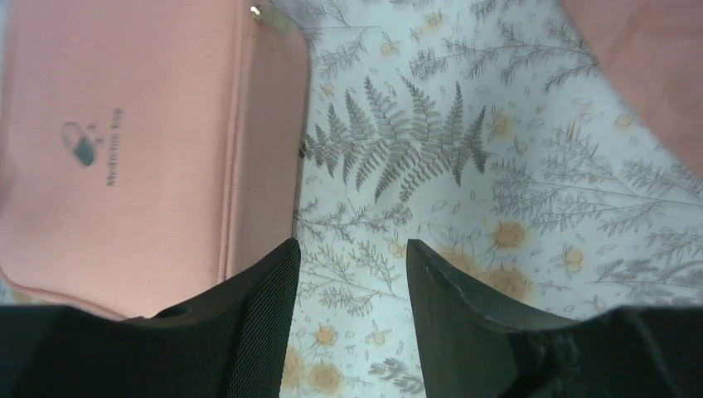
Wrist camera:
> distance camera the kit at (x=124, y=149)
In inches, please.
9.1in
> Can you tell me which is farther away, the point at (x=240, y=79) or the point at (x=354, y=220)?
The point at (x=354, y=220)
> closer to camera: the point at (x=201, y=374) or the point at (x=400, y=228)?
The point at (x=201, y=374)
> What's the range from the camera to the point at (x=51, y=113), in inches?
10.1in
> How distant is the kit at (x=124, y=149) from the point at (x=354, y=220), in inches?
6.7in
